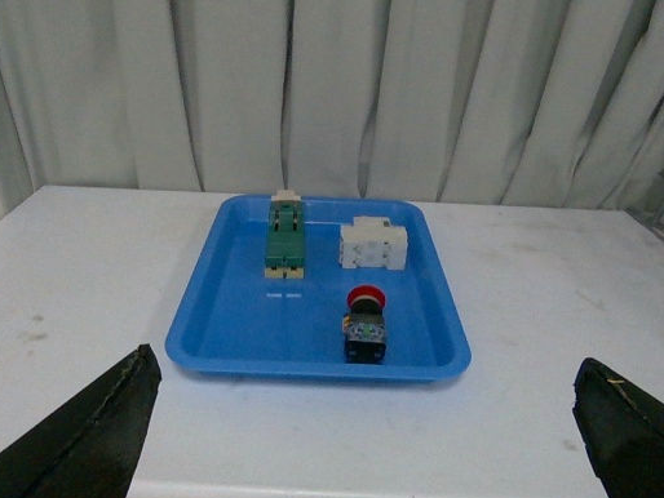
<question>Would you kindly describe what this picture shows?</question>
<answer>A blue tray holding a green and beige part, a white block-shaped component and a red-topped push button sits on a white table in front of a pale curtain, with dark gripper fingers at the sides.</answer>
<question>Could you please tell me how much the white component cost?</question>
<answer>The photo can't show its price.</answer>
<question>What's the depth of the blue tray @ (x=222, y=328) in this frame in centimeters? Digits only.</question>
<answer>50.9</answer>
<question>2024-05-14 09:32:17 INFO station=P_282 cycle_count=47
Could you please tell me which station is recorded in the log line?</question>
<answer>The station recorded in the log line is P_282.</answer>
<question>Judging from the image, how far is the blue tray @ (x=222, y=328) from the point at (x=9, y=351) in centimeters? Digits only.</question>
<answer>19.6</answer>
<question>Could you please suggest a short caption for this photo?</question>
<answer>Electrical parts in a blue tray</answer>
